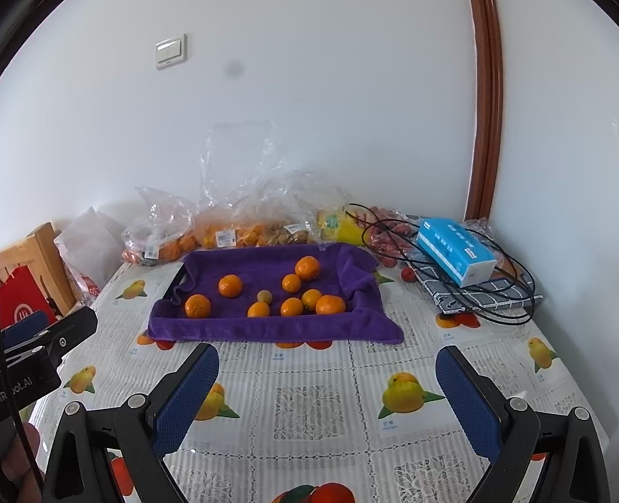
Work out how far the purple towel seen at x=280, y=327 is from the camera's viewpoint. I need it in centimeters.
34.6 centimeters from the camera.

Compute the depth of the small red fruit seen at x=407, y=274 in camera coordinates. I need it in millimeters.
Around 450 millimeters.

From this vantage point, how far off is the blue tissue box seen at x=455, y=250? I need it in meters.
I'd say 0.408 meters.

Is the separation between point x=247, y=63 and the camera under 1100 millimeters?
yes

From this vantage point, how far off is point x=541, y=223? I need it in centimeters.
Depth: 39.5 centimeters.

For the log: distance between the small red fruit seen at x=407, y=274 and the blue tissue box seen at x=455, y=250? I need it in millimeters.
Estimated: 99 millimeters.

